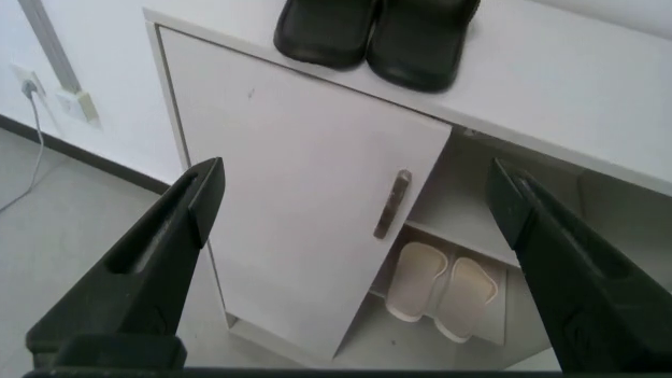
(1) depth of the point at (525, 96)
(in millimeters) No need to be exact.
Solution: 295 mm
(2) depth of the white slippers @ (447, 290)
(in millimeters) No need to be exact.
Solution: 649 mm
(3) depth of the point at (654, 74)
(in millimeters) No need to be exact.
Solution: 383 mm
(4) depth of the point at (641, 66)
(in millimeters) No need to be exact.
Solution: 391 mm
